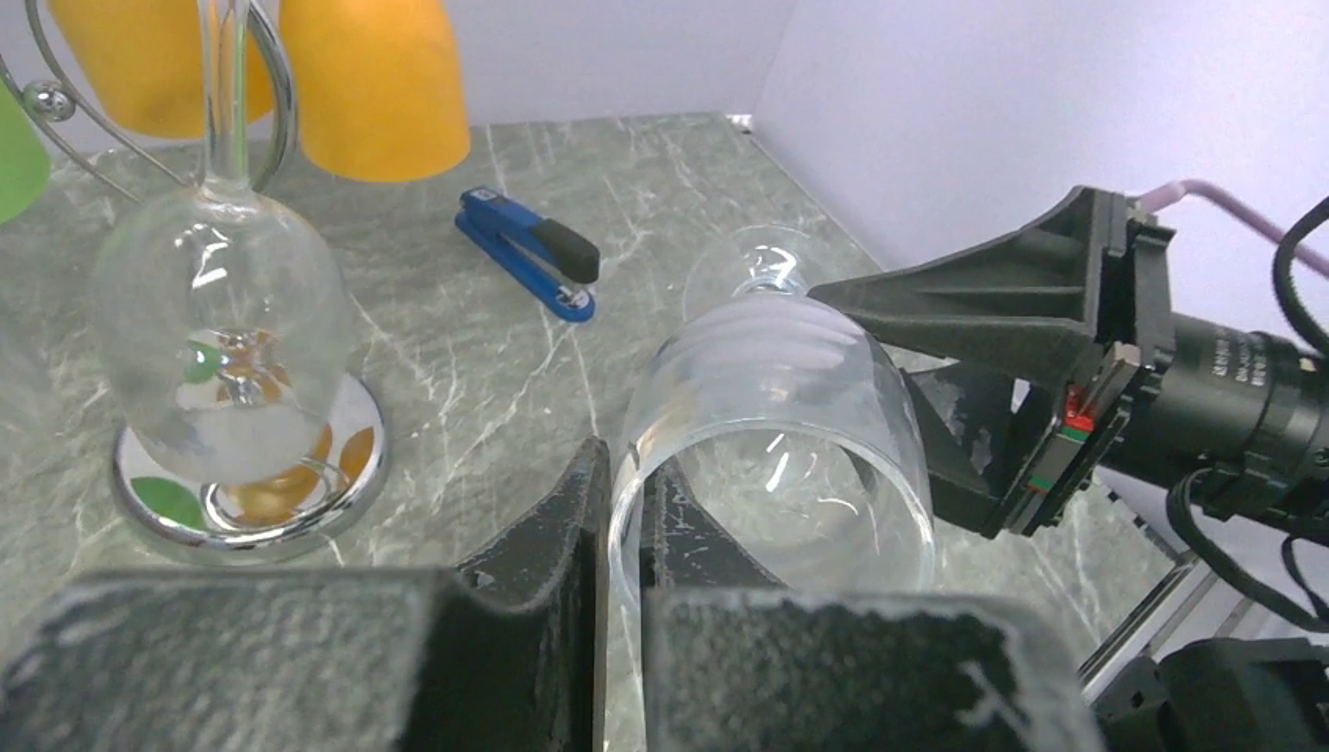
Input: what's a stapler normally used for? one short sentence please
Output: it's used to fasten sheets of paper together.
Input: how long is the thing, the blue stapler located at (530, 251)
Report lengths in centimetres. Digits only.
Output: 13.5
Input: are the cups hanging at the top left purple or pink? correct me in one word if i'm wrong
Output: orange
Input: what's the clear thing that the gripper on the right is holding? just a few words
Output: a stemmed drinking glass
